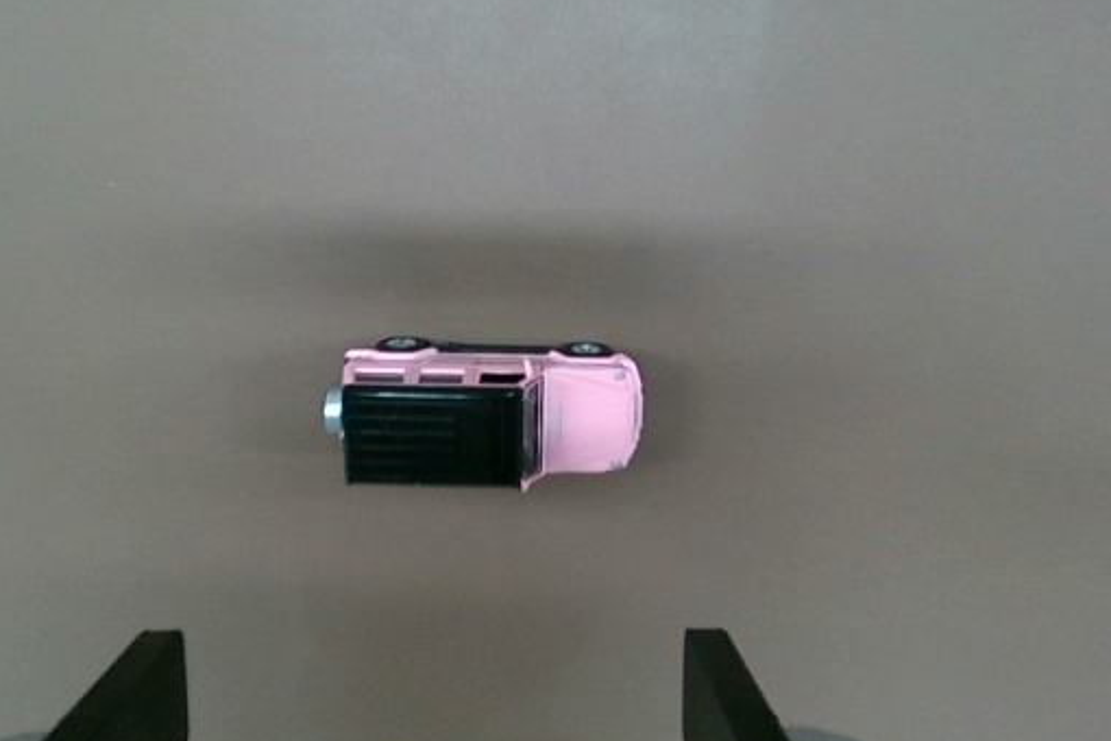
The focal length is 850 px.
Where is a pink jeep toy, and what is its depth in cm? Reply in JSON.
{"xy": [423, 412], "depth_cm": 32.0}
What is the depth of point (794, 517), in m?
0.390
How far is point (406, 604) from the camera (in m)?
0.412
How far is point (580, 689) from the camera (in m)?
0.421
